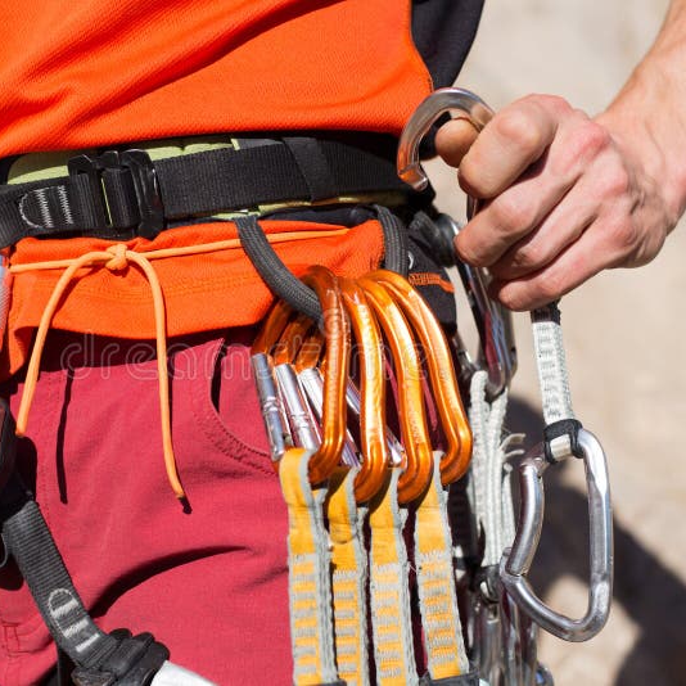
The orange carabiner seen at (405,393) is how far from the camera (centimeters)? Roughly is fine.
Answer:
56 cm
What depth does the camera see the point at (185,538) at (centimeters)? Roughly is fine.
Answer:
56 cm
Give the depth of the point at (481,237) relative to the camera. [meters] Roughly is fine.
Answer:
0.58 m
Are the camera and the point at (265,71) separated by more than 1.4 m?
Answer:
No
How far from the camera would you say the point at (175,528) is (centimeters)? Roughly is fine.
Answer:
56 cm
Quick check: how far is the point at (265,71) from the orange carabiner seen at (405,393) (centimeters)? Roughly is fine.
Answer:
17 cm
